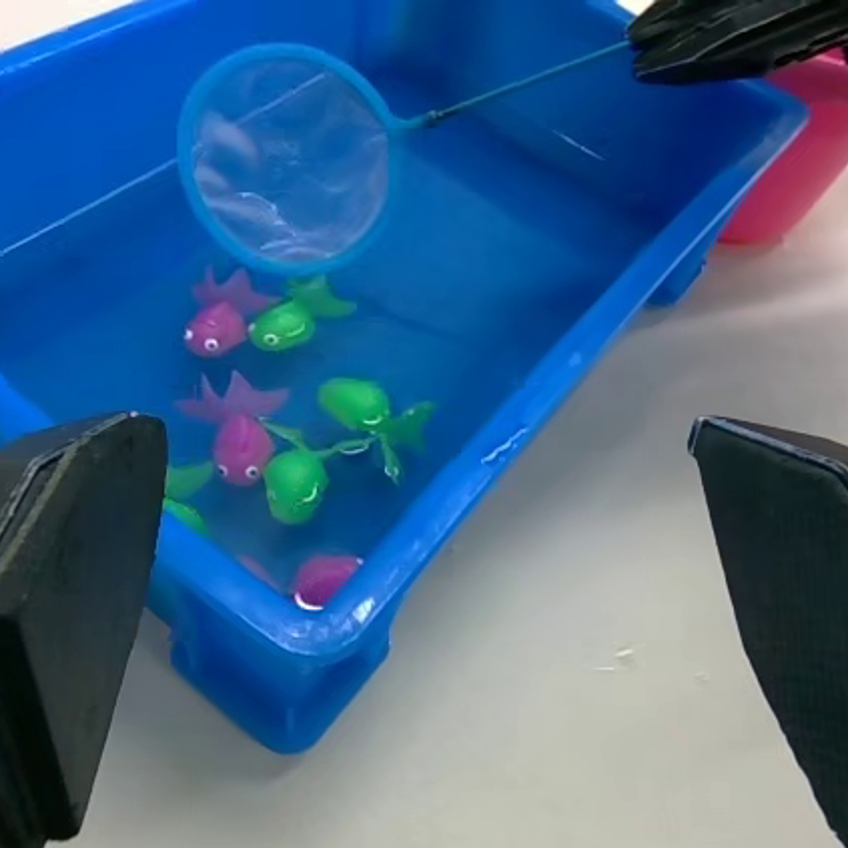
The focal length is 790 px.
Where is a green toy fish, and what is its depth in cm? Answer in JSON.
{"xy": [355, 401], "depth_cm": 24.7}
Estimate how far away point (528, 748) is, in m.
0.22
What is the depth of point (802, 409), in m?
0.32
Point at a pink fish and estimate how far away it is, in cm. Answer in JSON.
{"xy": [323, 572], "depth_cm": 22.0}
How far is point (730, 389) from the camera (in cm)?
31.0
